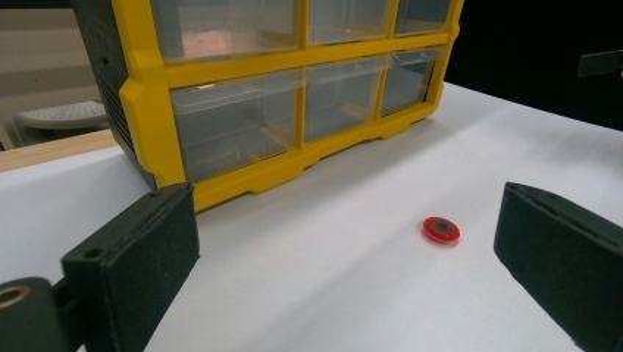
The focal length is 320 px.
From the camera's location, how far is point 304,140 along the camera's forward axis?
325 millimetres

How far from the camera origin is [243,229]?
256mm

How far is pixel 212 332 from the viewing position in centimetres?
18.3

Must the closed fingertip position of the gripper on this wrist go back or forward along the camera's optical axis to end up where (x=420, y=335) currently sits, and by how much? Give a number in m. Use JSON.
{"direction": "forward", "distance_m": 0.075}

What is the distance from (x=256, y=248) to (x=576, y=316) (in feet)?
0.653

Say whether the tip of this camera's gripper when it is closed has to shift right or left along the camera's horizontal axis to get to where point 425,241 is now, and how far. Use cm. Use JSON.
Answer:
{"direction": "right", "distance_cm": 8.2}

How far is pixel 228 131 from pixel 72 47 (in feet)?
3.991

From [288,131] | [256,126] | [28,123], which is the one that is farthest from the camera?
[28,123]

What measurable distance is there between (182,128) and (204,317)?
13.0cm

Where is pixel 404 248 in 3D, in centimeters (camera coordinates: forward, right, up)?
(24.9, 7.3, -5.7)

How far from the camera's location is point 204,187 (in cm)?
25.9

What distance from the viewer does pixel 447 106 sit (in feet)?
1.717

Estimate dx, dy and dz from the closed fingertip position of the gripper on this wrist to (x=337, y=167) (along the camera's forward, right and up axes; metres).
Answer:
(0.230, 0.018, 0.016)

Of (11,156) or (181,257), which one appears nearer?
(181,257)

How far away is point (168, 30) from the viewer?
19.4cm

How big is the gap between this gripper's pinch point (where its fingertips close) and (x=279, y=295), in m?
0.120

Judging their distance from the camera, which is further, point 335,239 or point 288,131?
point 288,131

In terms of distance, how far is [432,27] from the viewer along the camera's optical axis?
1.279 ft

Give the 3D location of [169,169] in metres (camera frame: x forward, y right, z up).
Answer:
(0.223, -0.100, 0.005)

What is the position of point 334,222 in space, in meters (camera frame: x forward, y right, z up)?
(0.269, 0.019, -0.039)

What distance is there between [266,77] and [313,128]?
9.1 cm

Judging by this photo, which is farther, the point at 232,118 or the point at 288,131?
the point at 288,131

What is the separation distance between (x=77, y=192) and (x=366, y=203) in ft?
0.854

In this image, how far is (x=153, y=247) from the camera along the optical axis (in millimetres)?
68

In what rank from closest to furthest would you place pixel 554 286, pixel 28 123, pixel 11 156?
pixel 554 286 → pixel 11 156 → pixel 28 123

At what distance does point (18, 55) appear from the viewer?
1.032 meters

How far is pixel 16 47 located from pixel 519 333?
1452 mm
